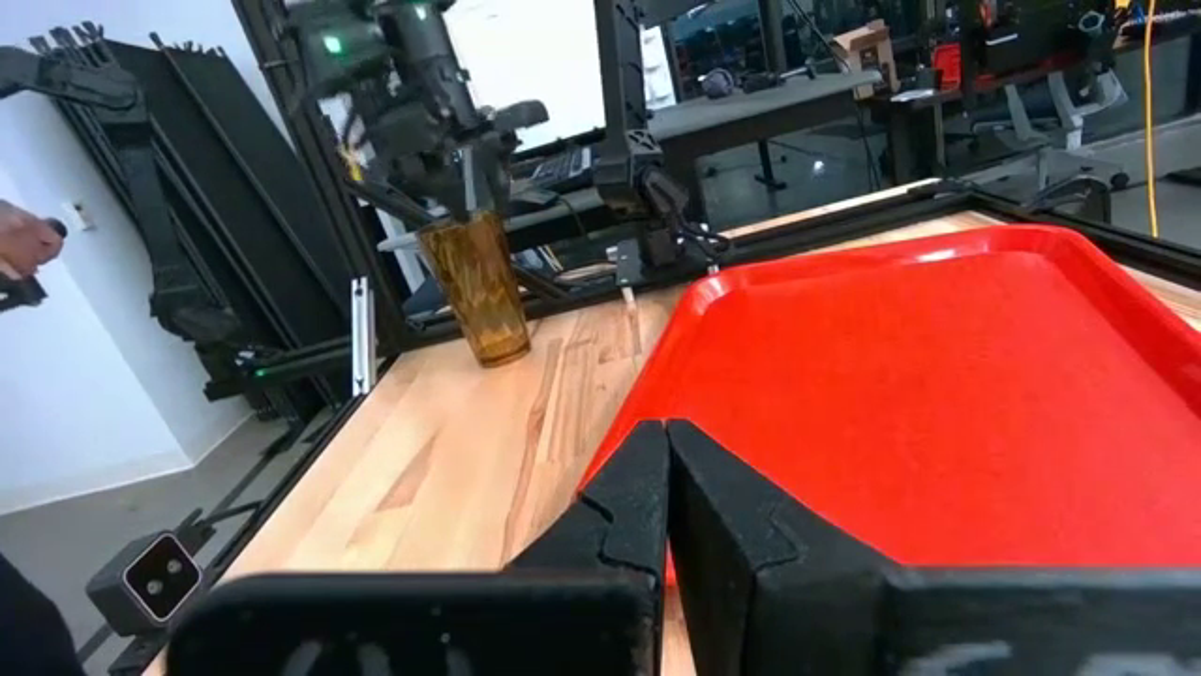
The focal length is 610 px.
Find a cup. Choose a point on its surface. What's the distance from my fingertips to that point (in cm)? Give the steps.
Where the fingertips would meet: pixel (671, 440), depth ≈ 10.9 cm
Cup: pixel (481, 282), depth ≈ 64.5 cm
Forward = object depth - fingertip depth = 64.5 - 10.9 = 53.6 cm
Right of the fingertips ≈ -14.9 cm
Down from the fingertips ≈ -7.6 cm
Total distance = √(forward² + right² + down²) = √(53.6² + (-14.9)² + (-7.6)²) = 56.1 cm
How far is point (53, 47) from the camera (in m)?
2.28
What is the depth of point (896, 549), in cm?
30.0
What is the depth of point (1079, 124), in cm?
305.9
